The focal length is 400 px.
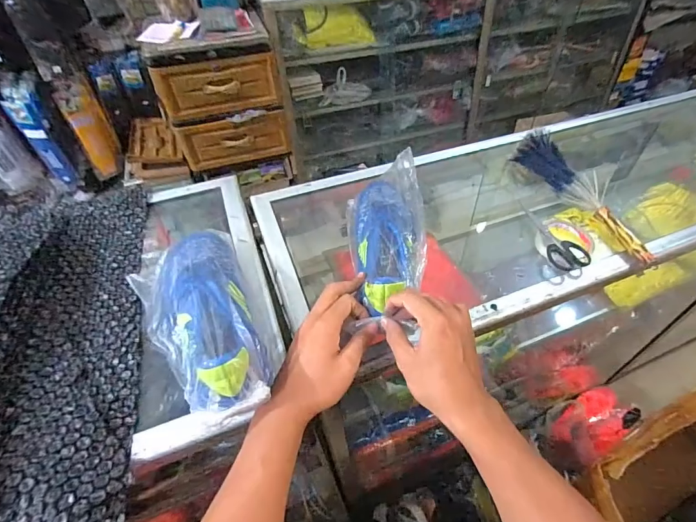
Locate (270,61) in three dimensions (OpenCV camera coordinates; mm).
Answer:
(-276, -731, 1493)

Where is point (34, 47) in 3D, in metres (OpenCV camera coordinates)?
(-1.083, -0.747, 1.514)

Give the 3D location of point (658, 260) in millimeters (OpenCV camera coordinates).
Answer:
(484, 0, 568)

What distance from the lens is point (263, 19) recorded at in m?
1.506

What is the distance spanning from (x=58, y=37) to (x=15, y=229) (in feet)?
4.519

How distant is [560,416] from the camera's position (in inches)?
46.19

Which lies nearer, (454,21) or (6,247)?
(6,247)

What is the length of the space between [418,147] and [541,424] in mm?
1547

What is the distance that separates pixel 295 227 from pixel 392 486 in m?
1.460

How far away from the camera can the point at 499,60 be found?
1.940 meters

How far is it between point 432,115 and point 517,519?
1997mm

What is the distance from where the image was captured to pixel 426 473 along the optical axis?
44.59 inches

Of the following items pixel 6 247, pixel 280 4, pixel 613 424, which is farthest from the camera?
pixel 280 4

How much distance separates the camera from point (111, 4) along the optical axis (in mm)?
1572

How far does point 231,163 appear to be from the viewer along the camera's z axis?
1.696m

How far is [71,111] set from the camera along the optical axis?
1636 millimetres

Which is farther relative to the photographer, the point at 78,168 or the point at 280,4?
the point at 78,168

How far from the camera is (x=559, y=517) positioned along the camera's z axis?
32.1cm

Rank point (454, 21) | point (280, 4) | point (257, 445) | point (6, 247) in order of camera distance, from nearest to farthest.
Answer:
1. point (257, 445)
2. point (6, 247)
3. point (280, 4)
4. point (454, 21)

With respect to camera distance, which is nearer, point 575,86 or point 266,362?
point 266,362

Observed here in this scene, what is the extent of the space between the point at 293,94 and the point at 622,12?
1719mm

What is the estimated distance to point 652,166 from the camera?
97.5 centimetres

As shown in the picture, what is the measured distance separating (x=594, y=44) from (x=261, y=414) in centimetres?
252.9
